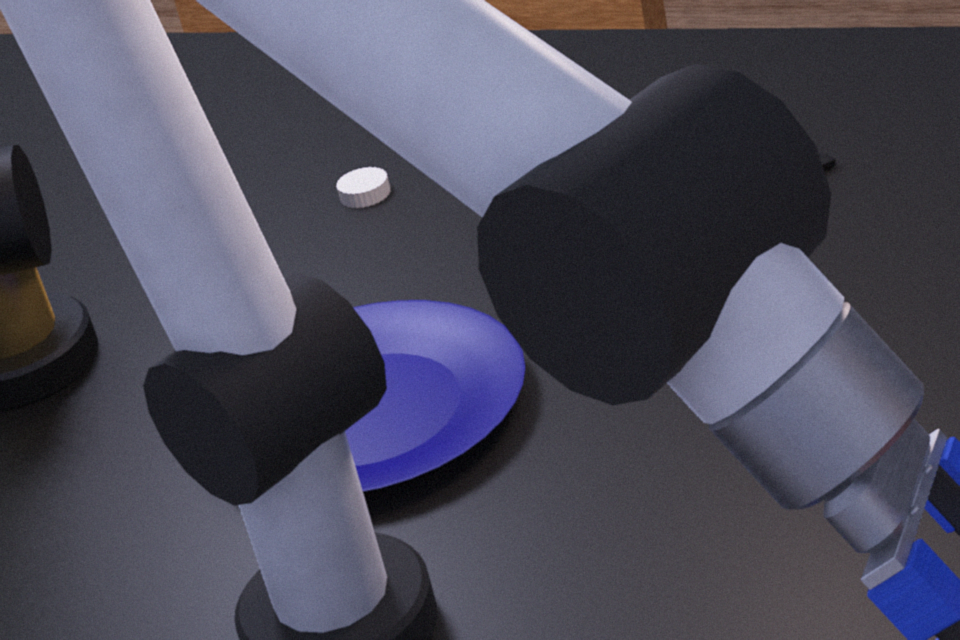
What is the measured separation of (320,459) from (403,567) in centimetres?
13.1

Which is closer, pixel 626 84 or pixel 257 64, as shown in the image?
pixel 626 84

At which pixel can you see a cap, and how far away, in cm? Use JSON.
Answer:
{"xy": [363, 187], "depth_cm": 164.8}

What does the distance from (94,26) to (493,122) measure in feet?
1.071

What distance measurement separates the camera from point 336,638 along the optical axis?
1114 mm

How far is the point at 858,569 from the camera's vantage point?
112.8 cm

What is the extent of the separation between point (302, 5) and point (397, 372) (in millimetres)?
664

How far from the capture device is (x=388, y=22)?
74.4cm

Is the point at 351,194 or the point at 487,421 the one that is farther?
the point at 351,194

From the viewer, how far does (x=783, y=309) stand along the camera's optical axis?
2.256 feet

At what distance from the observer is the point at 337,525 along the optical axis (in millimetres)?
1087

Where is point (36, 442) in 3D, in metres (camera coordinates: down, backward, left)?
(0.096, -1.426, 0.349)

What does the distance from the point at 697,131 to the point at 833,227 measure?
0.802 m

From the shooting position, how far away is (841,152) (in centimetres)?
156.6

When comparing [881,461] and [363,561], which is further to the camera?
[363,561]

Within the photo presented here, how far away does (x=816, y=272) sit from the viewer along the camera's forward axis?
71.1 cm

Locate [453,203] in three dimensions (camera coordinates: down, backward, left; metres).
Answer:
(-0.104, -1.622, 0.024)

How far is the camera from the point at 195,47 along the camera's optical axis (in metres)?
2.042
